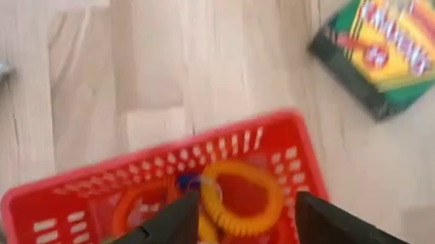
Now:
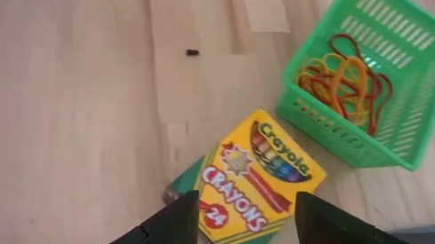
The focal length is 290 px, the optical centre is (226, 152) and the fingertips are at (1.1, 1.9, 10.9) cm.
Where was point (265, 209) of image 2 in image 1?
[431, 51]
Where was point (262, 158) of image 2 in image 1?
out of view
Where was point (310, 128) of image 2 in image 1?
out of view
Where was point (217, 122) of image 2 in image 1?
out of view
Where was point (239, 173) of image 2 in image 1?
[402, 10]
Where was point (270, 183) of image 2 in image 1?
out of view
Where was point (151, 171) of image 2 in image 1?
[293, 21]
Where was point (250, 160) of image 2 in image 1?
out of view
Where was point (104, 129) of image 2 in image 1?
out of view
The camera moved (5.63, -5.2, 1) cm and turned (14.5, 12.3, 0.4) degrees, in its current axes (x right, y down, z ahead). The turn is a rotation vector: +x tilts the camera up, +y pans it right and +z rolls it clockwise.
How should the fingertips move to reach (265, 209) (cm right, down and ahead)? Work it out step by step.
In image 1: (431, 51)
Lens distortion: small
With the camera's turn undone = (431, 51) rotated by (-14.5, -12.3, -0.4) degrees = (341, 134)
Disparity in x = 341 - 265 = 76 px
Pixels from centre = 341 - 226 = 115 px
Depth = (focal length * move right - pixels from centre * move ahead) / disparity = (290 * 5.63 - 115 * 1) / 76 = (1632.7 - 115) / 76 = 1517.7 / 76 = 20.0 cm
Right of the camera = (x - centre x) * depth / focal length = (265 - 226) * 20.0 / 290 = 2.7 cm
Down from the camera = (y - centre y) * depth / focal length = (209 - 152) * 20.0 / 290 = 3.9 cm
From the fingertips = (right, down, depth) - fingertips = (2.7, 3.9, 20.0) - (1.1, 1.9, 10.9) = (1.6, 2.0, 9.1) cm
Between the fingers? no
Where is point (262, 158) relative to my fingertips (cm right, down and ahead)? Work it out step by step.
In image 1: out of view, so can't triangulate
Estimated depth ≈ 20.8 cm
Right of the camera = (x - centre x) * depth / focal length = (262 - 226) * 20.8 / 290 = 2.6 cm
Down from the camera = (y - centre y) * depth / focal length = (158 - 152) * 20.8 / 290 = 0.4 cm
From the fingertips = (right, down, depth) - fingertips = (2.6, 0.4, 20.8) - (1.1, 1.9, 10.9) = (1.5, -1.5, 9.9) cm
Between the fingers? no
